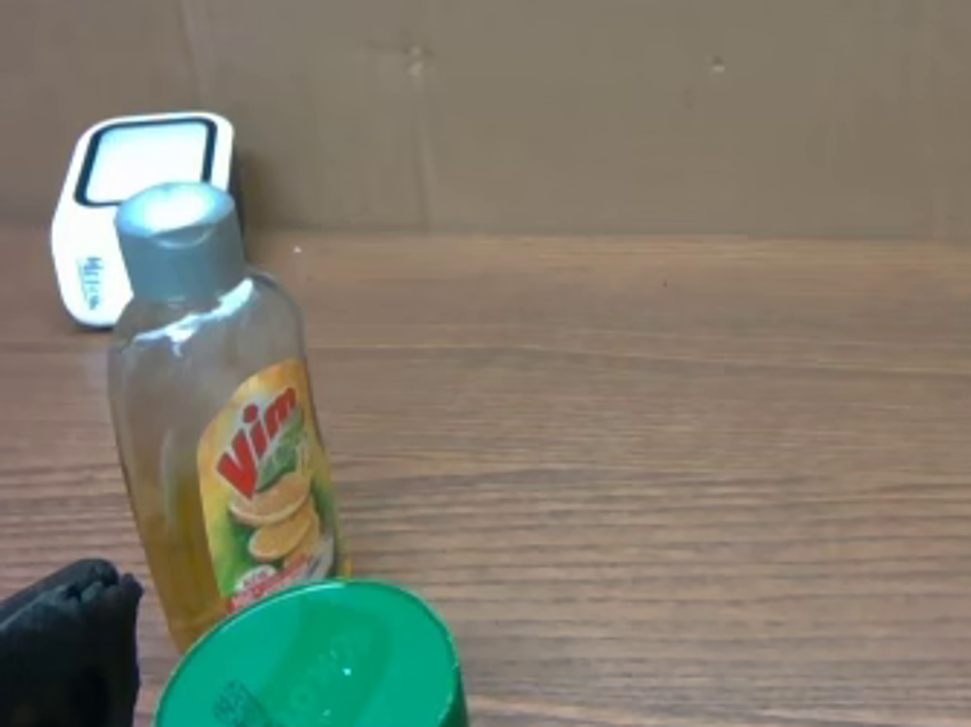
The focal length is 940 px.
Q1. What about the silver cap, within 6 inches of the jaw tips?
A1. no

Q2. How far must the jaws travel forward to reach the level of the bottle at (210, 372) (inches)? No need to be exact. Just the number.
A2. 6

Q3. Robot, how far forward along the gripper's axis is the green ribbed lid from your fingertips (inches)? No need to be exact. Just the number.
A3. 3

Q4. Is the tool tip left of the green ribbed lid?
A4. no

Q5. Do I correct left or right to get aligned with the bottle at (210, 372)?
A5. left

